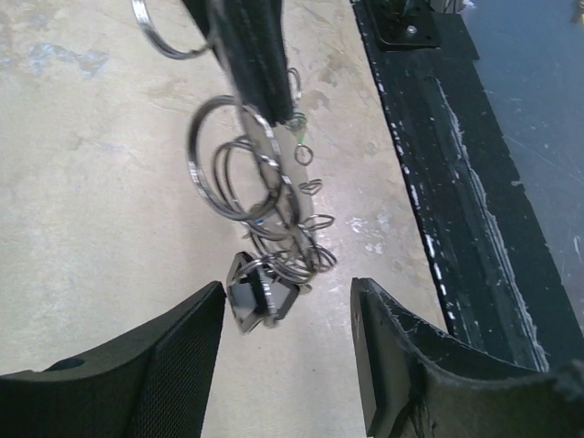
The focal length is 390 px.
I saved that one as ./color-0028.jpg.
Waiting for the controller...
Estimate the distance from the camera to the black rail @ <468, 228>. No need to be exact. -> 13 inches
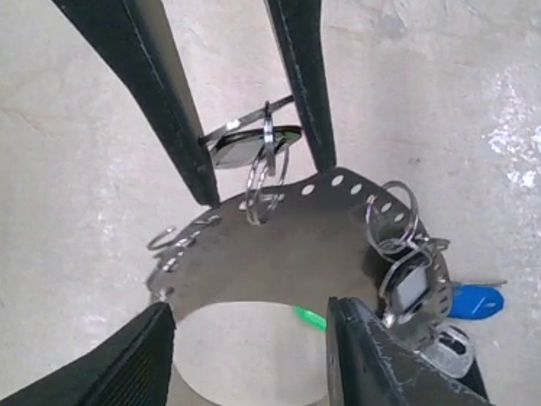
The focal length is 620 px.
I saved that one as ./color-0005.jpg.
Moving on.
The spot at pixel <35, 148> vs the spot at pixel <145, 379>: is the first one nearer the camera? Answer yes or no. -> no
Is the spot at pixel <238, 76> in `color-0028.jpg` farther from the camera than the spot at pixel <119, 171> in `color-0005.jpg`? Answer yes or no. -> no
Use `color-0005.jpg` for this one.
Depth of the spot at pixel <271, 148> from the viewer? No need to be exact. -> 6 inches
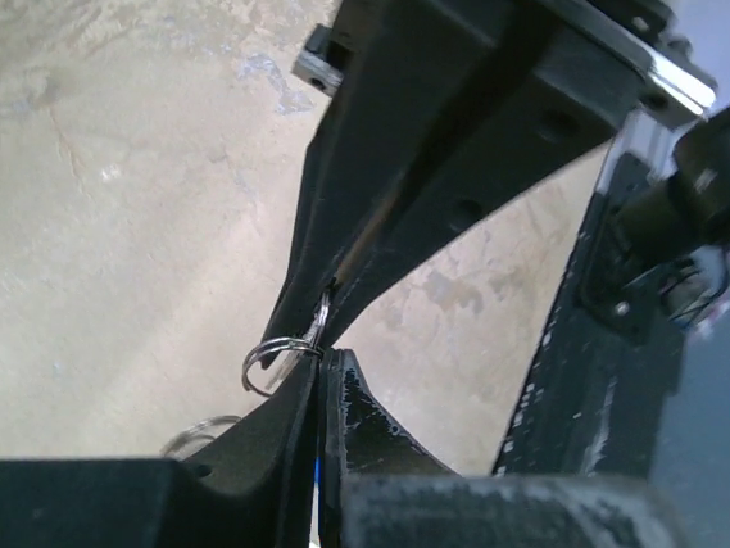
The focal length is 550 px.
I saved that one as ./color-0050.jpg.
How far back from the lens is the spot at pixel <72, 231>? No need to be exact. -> 12 inches
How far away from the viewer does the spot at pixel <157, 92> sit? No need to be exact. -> 14 inches
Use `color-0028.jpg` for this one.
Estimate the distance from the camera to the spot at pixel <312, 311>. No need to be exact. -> 11 inches
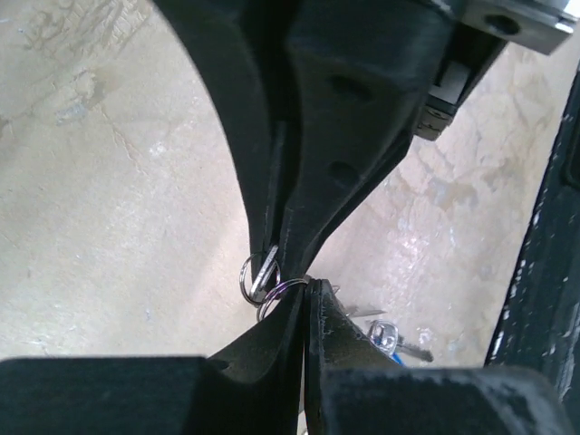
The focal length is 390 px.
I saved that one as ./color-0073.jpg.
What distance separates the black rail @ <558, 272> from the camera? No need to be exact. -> 12 inches
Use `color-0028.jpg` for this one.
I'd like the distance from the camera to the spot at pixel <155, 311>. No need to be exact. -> 10 inches
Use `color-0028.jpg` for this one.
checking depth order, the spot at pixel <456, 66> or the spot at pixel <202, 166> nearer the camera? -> the spot at pixel <202, 166>
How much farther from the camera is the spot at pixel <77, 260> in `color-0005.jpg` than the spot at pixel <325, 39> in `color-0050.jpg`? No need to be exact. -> 6 inches
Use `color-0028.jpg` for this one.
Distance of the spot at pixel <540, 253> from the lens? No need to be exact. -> 13 inches
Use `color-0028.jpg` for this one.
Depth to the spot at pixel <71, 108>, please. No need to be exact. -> 12 inches
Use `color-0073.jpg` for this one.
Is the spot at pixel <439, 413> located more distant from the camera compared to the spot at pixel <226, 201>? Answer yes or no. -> no
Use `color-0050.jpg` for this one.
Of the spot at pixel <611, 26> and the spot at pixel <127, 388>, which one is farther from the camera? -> the spot at pixel <127, 388>
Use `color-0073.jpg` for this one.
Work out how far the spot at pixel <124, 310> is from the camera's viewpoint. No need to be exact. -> 10 inches
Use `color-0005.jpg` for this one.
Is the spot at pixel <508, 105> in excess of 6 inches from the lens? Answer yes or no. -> yes
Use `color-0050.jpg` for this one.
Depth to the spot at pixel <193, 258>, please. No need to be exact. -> 12 inches
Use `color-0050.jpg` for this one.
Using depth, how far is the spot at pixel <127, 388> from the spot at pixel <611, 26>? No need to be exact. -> 10 inches
